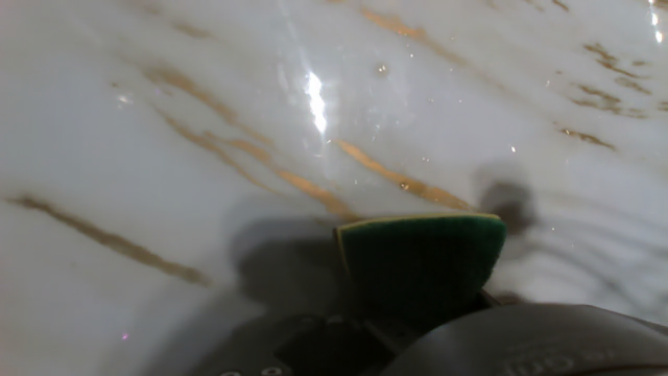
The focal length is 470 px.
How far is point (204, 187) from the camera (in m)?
0.208
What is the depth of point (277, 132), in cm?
20.9
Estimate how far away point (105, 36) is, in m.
0.201
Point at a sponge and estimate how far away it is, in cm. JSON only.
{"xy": [421, 259], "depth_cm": 15.5}
